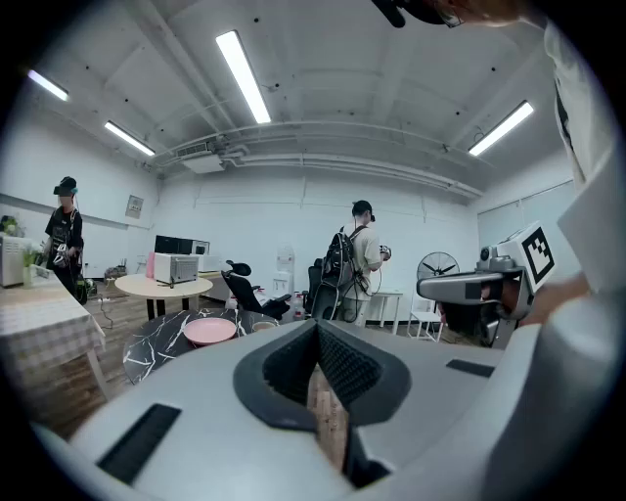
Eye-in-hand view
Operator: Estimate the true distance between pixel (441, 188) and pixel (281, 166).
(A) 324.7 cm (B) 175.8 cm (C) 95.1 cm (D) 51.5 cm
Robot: (A)
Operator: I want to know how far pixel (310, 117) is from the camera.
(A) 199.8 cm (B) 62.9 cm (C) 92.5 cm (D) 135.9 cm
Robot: (A)
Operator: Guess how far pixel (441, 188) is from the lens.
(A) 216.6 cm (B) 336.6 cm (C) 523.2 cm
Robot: (A)
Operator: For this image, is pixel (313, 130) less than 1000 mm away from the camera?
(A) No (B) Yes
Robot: (A)
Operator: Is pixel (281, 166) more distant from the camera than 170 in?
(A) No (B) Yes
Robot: (A)
